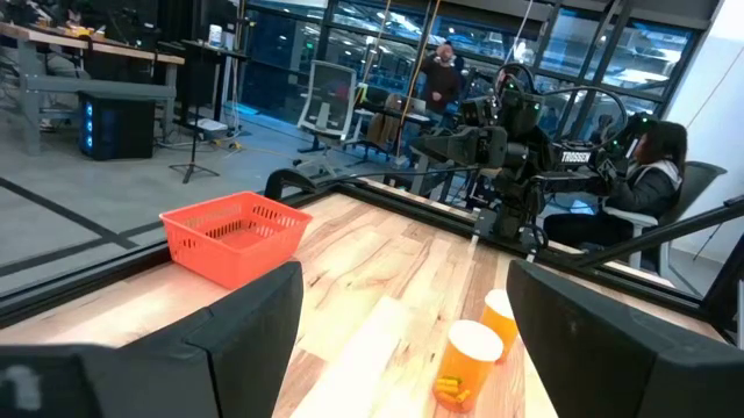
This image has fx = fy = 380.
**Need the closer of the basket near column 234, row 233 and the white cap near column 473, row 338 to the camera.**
white cap

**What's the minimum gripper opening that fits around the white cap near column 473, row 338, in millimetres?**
44

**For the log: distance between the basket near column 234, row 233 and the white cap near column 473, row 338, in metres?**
0.339

